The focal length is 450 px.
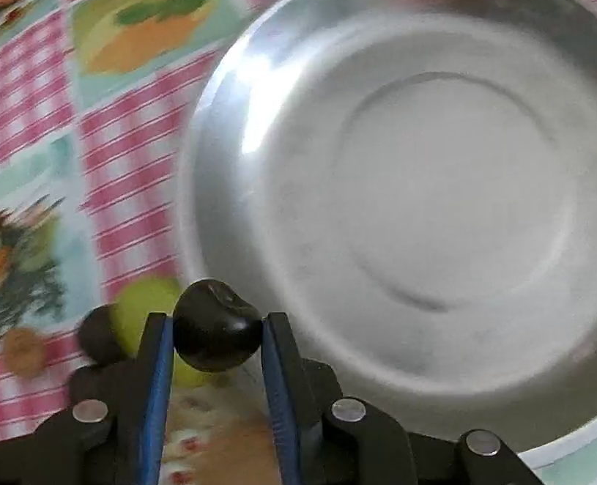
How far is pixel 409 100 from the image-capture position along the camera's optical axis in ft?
0.670

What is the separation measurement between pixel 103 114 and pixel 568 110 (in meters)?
0.255

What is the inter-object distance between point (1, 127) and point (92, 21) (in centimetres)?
10.0

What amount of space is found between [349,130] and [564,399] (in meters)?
0.150

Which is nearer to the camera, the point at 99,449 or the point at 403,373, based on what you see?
the point at 99,449

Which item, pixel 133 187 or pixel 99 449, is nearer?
pixel 99 449

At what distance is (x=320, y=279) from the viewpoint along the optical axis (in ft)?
0.614

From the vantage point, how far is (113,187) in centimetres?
22.1

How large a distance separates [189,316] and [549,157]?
0.561 feet

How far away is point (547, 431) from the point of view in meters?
0.129

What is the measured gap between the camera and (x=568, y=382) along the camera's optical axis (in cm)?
14.7

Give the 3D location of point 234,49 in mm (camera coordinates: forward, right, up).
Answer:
(191, -27, 88)

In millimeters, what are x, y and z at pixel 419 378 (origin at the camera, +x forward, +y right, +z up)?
(168, 49, -53)

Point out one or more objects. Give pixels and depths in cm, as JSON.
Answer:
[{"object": "steel bowl", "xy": [449, 60], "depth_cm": 20.5}, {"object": "dark plum", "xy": [218, 327], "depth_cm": 11.7}]

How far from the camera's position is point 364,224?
19.2 centimetres

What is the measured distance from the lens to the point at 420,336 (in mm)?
174

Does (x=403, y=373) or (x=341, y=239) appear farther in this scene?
(x=341, y=239)

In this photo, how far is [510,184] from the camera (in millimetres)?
184
